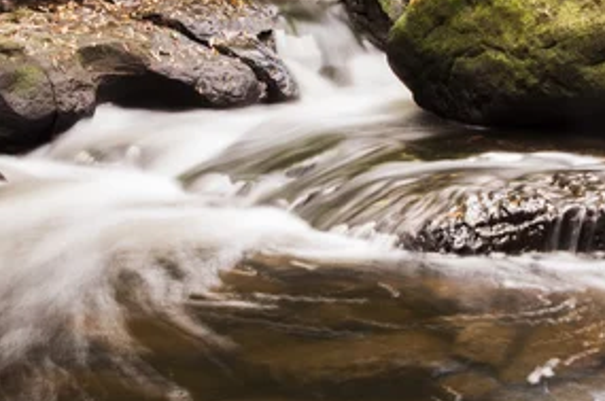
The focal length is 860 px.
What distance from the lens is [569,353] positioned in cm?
421

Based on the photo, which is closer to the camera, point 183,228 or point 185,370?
point 185,370

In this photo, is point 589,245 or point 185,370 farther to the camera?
point 589,245

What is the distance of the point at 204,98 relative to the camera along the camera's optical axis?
8.50 meters

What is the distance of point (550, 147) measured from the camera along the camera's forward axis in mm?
6707

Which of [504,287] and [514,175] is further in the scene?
[514,175]

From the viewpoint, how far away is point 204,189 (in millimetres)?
7192

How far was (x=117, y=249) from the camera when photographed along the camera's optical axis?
6.02 metres

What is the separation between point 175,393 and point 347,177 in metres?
3.00

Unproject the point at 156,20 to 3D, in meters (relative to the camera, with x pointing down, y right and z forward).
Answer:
(-1.92, -1.54, 9.18)

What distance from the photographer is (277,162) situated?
7.41m

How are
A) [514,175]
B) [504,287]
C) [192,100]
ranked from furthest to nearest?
[192,100]
[514,175]
[504,287]

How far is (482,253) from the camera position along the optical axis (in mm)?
5310

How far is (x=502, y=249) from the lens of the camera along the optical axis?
5.31 m

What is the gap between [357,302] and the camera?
16.0 feet

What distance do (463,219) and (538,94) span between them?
6.13 ft

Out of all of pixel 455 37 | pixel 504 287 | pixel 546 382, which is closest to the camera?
pixel 546 382

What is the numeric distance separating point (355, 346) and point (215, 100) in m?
4.63

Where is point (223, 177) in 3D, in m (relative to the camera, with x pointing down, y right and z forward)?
(-0.20, -0.64, 7.28)

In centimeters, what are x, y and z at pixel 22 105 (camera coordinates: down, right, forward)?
(-83, -237, 759)

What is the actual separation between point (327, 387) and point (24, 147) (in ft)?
15.6

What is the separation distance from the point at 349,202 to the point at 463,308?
1813 mm

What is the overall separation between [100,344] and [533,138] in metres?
3.93
